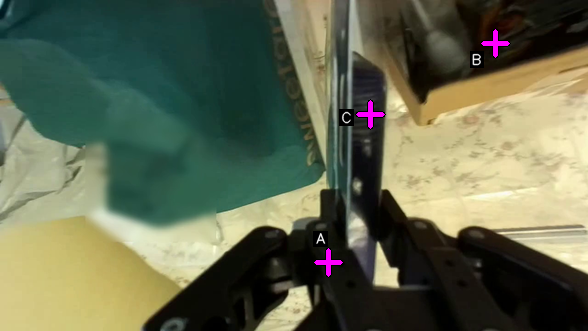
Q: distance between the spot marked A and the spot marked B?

0.413 m

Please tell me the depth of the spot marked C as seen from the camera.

0.133 m

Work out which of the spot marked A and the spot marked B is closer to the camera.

the spot marked A

